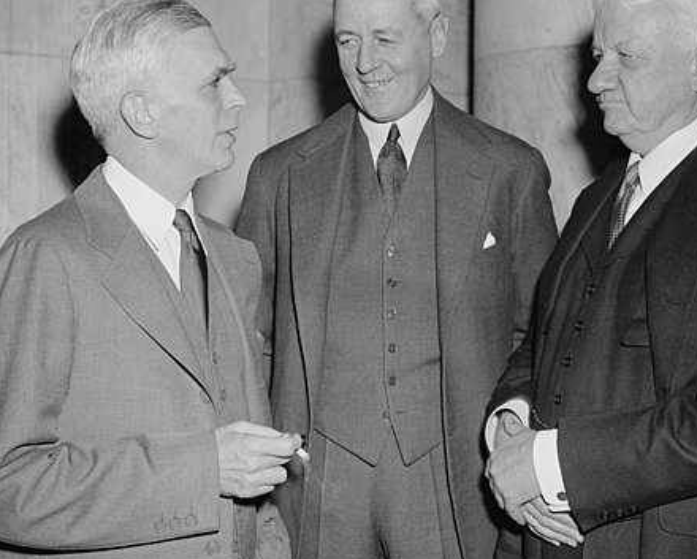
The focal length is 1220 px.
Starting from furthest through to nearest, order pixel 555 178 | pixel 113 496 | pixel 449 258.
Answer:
pixel 555 178
pixel 449 258
pixel 113 496

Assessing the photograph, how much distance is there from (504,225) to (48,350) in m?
1.04

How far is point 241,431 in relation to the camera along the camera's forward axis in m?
2.20

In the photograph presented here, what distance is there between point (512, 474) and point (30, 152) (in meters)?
1.60

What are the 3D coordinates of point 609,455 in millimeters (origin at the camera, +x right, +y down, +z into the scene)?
(469, 317, 2177)

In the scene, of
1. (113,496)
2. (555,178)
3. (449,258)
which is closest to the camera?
(113,496)

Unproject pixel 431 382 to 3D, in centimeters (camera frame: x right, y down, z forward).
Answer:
(18, 22, 259)

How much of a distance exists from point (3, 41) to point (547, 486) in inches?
72.2

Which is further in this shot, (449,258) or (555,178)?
(555,178)

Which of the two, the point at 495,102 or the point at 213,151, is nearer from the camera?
the point at 213,151

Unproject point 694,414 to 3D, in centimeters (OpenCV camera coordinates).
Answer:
(61, 24, 211)

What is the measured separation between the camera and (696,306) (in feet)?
7.10

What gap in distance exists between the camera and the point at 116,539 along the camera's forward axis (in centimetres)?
218

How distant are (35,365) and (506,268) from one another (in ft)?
3.45

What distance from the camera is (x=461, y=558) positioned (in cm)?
262

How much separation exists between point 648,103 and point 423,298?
0.63 metres

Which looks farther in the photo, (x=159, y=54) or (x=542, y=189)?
(x=542, y=189)

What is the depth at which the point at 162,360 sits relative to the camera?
7.17 ft

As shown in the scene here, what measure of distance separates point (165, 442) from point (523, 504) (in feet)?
2.28

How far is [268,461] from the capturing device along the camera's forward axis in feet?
7.25

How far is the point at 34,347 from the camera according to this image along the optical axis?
2.10 m

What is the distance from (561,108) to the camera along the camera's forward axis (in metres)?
3.04

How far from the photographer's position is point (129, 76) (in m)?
2.22
